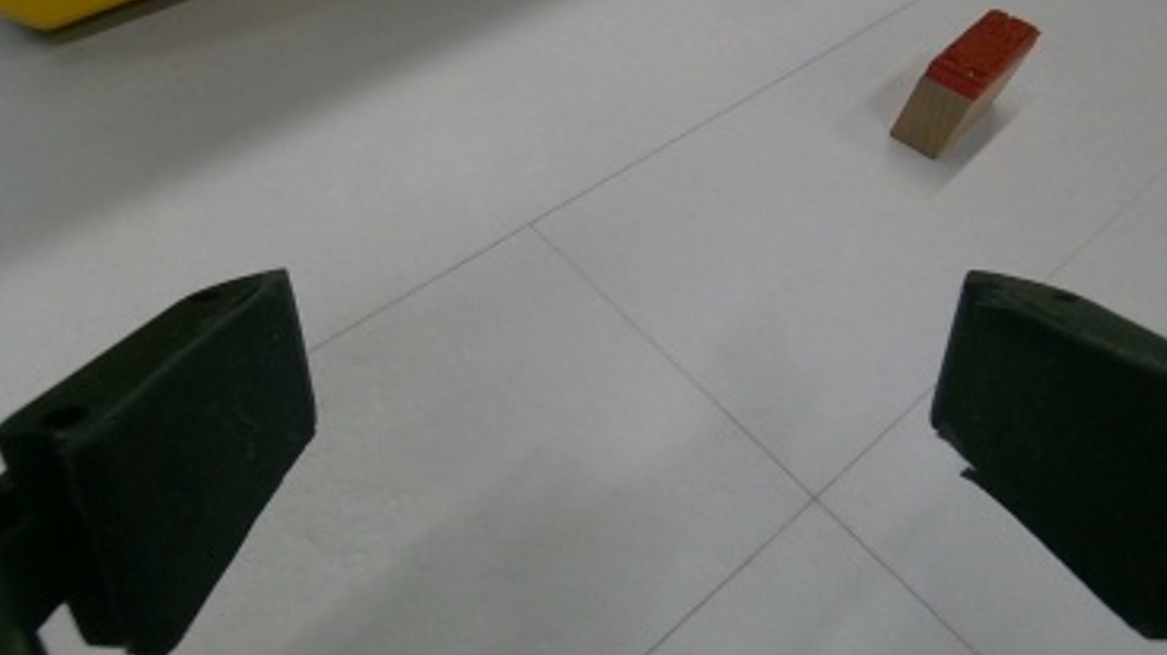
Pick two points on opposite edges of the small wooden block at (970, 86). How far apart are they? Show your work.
True span ≈ 1.9 cm
Edge pixels: (935, 58), (990, 102)
Span in the image = √((990 - 935)² + (102 - 58)²) = 70 px
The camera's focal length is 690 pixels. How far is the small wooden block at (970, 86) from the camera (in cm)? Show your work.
Distance from the camera = focal length × true span / span in the image = 690 × 1.9 / 70 = 18.7 cm
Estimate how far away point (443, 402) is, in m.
0.146
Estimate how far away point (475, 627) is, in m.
0.122
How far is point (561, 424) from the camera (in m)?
0.144
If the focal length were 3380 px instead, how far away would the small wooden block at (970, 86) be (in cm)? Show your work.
Distance from the camera = focal length × true span / span in the image = 3380 × 1.9 / 70 = 91.7 cm
